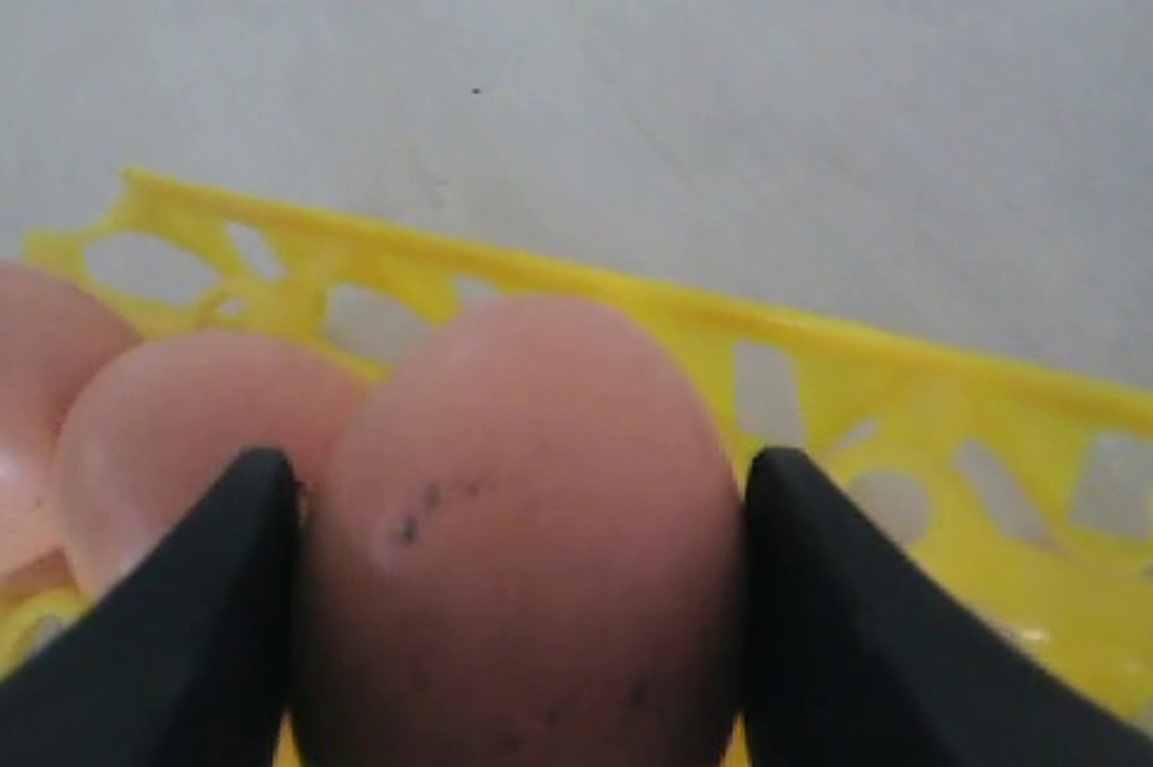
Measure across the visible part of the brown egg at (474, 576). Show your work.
Actual size ~ 3.7 cm
Edge pixels: (303, 576), (741, 576)
Size in pixels = 741 - 303 = 438 px
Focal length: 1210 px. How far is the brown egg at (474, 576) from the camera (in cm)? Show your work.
Depth = focal length * actual size / size in pixels = 1210 * 3.7 / 438 = 10.2 cm
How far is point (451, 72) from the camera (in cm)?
25.8
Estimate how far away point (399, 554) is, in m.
0.10
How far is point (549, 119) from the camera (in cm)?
24.4
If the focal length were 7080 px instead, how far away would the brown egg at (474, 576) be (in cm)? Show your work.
Depth = focal length * actual size / size in pixels = 7080 * 3.7 / 438 = 59.8 cm
